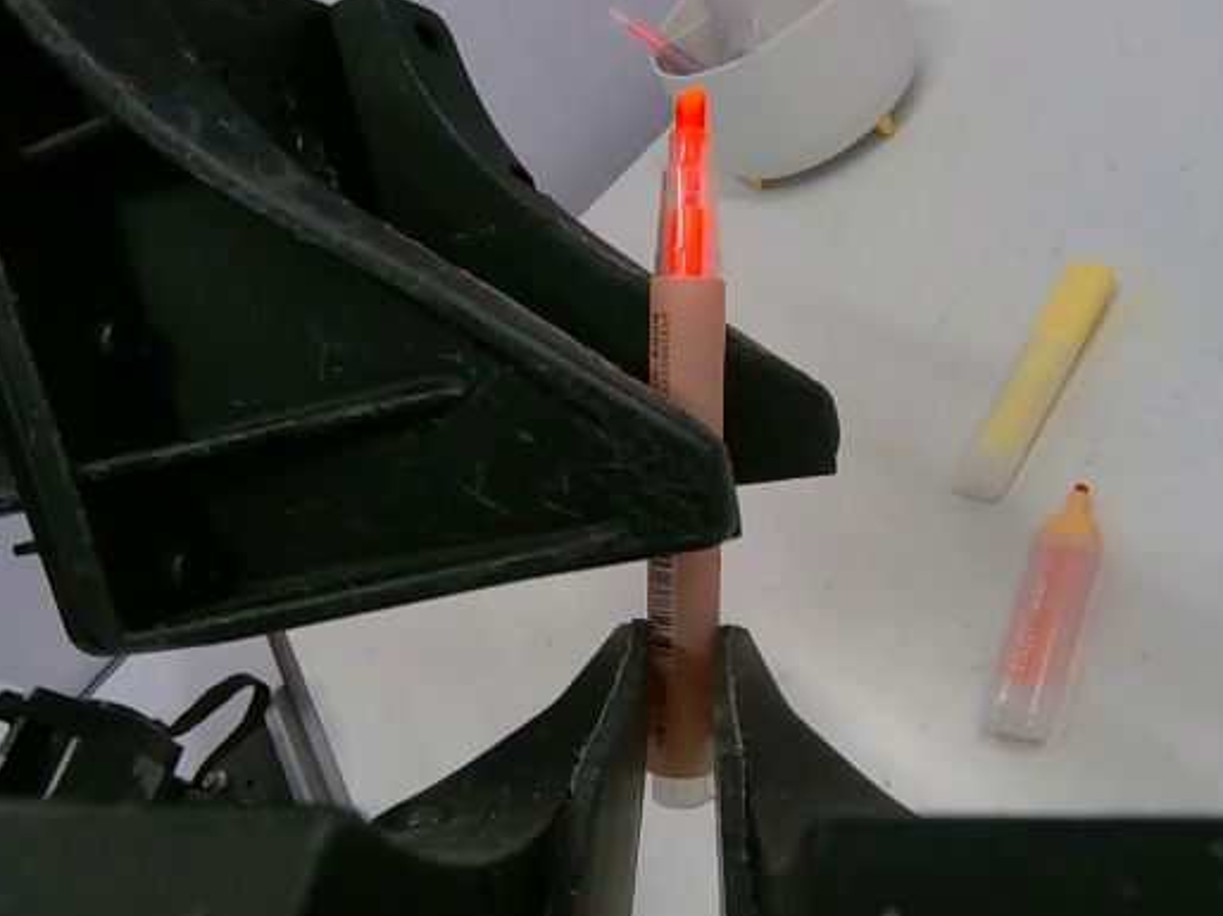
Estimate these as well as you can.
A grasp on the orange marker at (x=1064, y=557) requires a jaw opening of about 0.9 in.
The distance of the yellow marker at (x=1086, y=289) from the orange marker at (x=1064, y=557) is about 5.2 in.
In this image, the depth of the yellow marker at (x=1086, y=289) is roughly 15.6 in.
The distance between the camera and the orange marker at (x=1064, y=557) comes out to 13.3 in.
